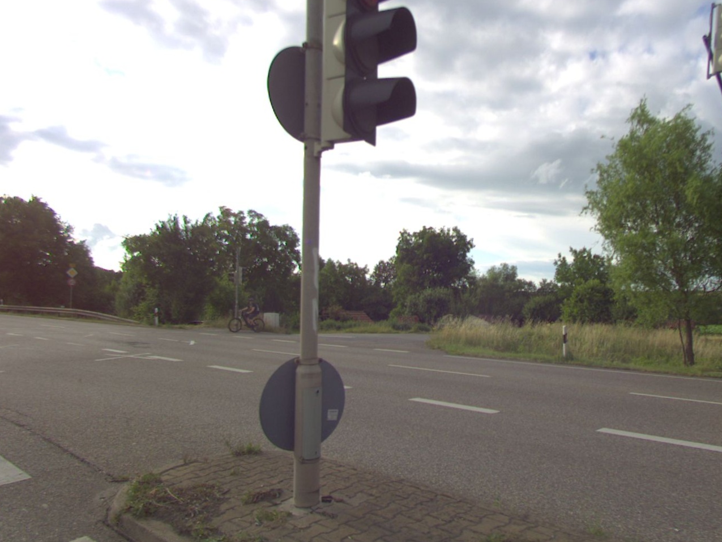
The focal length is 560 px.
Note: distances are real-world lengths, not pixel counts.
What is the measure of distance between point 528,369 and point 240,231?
162 feet

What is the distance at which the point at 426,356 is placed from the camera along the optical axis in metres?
17.1

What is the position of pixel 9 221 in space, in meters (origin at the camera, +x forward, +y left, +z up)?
(63.05, 36.13, 4.93)

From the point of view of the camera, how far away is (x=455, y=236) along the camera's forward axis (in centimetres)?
6997

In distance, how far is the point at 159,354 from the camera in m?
16.5

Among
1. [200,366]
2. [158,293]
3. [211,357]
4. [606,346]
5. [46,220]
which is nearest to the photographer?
[200,366]

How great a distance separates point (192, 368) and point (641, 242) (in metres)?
13.3

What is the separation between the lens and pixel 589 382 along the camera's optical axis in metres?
10.8

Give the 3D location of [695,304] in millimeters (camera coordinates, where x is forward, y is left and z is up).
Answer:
(17875, -11205, -1073)

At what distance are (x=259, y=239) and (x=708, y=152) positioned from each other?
159ft

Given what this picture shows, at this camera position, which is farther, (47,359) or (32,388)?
(47,359)

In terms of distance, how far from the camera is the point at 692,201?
1544 centimetres

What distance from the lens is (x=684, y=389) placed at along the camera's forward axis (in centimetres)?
992

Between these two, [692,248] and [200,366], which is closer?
[200,366]

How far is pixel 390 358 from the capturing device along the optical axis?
16071mm

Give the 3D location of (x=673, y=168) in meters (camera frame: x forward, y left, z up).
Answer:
(16.31, -9.47, 3.02)

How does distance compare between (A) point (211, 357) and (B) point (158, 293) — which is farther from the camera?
(B) point (158, 293)

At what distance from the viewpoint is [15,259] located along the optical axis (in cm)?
6448

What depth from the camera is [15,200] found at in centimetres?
6942

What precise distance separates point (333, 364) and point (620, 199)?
10.7 metres

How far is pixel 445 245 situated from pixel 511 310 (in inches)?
438

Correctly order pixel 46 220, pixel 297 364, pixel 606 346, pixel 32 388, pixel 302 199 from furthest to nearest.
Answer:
pixel 46 220, pixel 606 346, pixel 297 364, pixel 32 388, pixel 302 199

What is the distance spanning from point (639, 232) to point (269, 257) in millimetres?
44037
